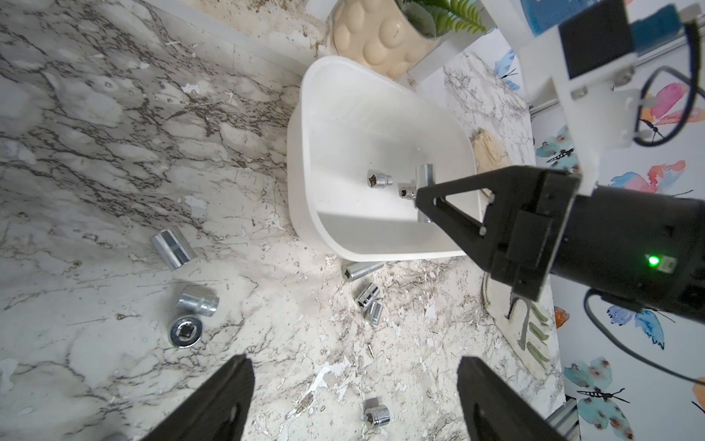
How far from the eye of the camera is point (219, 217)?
202mm

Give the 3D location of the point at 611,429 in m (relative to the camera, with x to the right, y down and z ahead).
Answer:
(0.579, 0.438, 0.544)

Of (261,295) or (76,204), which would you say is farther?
(261,295)

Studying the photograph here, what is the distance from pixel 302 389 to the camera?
0.721ft

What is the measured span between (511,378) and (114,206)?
22.68 inches

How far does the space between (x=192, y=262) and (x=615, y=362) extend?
84.9cm

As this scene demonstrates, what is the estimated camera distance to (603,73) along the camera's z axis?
125 mm

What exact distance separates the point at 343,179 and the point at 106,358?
8.86 inches

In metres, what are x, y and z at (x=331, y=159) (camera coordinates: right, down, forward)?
(-0.023, -0.061, 0.272)

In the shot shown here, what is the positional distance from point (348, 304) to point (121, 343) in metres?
0.176

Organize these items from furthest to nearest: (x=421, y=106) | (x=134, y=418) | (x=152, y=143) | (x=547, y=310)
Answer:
1. (x=547, y=310)
2. (x=421, y=106)
3. (x=152, y=143)
4. (x=134, y=418)

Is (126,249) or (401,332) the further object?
(401,332)

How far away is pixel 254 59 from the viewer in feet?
0.788

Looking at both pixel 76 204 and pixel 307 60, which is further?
pixel 307 60

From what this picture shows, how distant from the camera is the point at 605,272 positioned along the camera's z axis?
0.120 metres

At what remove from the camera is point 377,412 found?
0.814 feet

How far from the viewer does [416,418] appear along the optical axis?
291 mm

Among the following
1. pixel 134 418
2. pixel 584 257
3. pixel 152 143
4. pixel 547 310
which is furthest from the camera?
pixel 547 310

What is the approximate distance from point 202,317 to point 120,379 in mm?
52

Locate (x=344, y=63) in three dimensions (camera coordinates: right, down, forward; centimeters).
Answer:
(-0.7, -12.6, 21.7)

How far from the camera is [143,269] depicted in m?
0.170

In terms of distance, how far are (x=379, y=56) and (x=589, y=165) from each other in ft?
0.676

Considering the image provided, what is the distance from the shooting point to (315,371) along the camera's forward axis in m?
0.230
